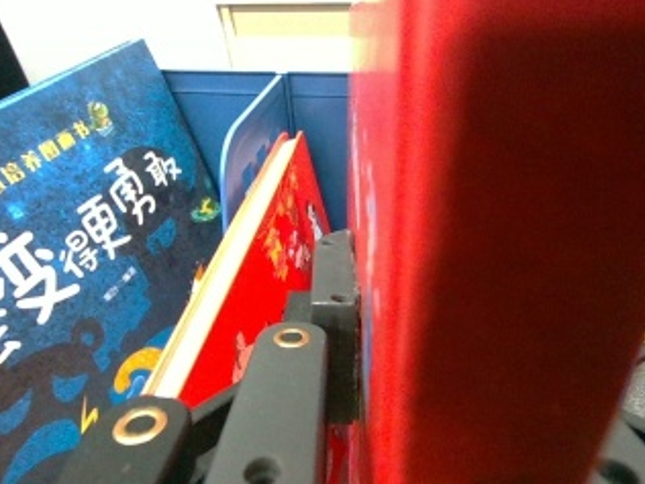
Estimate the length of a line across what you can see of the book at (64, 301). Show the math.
Physical size ≈ 16.3 cm
Edge pixels: (64, 74), (64, 456)
Size in pixels = 456 − 74 = 382 px
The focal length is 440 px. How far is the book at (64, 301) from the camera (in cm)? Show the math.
Depth = focal length × physical size / size in pixels = 440 × 16.3 / 382 = 18.8 cm
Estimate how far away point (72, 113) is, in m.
0.19
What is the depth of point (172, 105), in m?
0.25
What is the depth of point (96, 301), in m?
0.20
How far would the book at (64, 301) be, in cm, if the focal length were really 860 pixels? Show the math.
Depth = focal length × physical size / size in pixels = 860 × 16.3 / 382 = 36.7 cm
